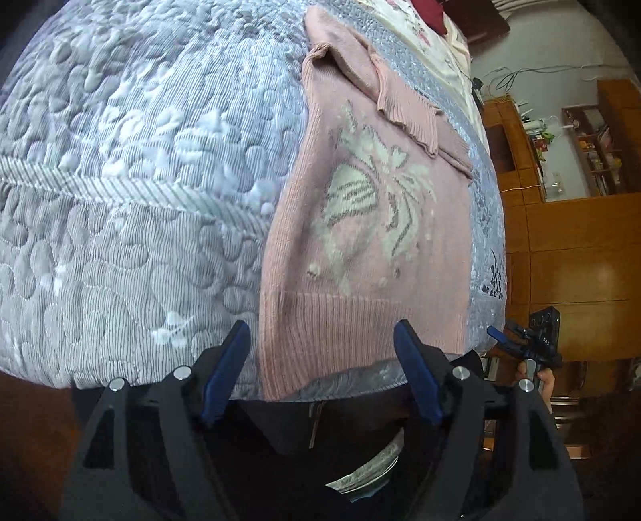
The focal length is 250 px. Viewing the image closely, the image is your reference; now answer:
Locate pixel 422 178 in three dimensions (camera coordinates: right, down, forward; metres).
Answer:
(0.158, -0.134, 0.351)

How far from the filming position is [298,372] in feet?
0.595

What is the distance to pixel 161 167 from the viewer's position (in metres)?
0.121

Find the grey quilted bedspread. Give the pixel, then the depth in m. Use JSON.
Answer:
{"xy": [131, 168], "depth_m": 0.110}

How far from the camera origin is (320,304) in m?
0.209

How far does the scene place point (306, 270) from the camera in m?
0.200

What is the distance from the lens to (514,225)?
1.414m

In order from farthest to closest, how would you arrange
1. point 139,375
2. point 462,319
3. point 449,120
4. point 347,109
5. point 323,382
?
point 449,120
point 462,319
point 347,109
point 323,382
point 139,375

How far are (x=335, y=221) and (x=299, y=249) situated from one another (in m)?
0.054

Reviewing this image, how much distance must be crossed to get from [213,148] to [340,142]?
0.446 ft

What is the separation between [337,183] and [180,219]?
15.1cm

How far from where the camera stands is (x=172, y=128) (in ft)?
0.405

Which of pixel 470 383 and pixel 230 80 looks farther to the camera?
pixel 230 80

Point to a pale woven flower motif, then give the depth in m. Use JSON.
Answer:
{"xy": [355, 190], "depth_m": 0.246}

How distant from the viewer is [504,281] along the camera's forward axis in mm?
696

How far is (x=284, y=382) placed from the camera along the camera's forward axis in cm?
16.7

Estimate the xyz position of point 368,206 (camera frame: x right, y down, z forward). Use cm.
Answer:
(5.0, -6.0, 25.7)

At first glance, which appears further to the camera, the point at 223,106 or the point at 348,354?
the point at 348,354

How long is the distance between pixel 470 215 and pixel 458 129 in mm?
299
